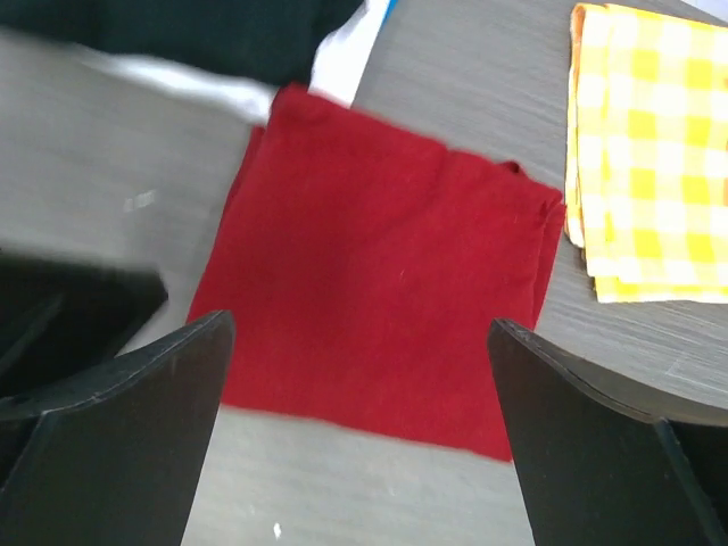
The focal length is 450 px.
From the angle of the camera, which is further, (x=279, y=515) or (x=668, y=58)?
(x=668, y=58)

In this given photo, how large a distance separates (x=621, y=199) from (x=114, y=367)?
37.5 cm

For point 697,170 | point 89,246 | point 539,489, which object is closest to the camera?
point 539,489

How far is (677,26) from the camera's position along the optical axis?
0.37 meters

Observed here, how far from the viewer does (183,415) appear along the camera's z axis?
0.11 meters

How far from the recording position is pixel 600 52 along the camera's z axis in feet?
1.18

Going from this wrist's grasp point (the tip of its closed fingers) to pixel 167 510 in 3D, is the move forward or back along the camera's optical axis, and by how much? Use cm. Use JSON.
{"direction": "back", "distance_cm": 4.7}

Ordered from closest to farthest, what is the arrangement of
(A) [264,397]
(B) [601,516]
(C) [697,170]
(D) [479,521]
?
(B) [601,516] < (A) [264,397] < (D) [479,521] < (C) [697,170]

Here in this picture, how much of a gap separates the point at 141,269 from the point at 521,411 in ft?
0.85

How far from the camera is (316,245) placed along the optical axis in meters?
0.27

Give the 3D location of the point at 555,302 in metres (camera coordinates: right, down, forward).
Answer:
(0.149, 0.023, 0.347)

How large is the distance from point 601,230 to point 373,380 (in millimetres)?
218

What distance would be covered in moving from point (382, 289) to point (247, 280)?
83 mm

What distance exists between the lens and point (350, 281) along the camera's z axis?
0.27 m

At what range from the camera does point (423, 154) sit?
291mm

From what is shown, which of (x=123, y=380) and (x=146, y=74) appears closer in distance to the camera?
(x=123, y=380)

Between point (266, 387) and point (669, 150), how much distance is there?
1.211 ft

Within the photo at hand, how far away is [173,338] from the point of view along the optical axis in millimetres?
114

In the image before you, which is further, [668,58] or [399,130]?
[668,58]

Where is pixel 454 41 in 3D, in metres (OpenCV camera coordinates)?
(0.070, -0.181, 0.347)

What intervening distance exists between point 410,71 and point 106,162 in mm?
225

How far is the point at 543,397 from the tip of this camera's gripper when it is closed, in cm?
6.5

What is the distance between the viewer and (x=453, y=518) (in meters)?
0.32

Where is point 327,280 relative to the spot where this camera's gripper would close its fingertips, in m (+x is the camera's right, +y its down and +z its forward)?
(-0.021, -0.013, 0.121)

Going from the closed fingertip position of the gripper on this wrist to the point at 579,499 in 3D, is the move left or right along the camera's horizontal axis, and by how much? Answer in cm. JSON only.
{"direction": "right", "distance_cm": 4.4}

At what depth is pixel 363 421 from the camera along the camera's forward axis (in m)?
0.28

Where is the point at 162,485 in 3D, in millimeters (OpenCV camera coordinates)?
(-46, 48, 99)
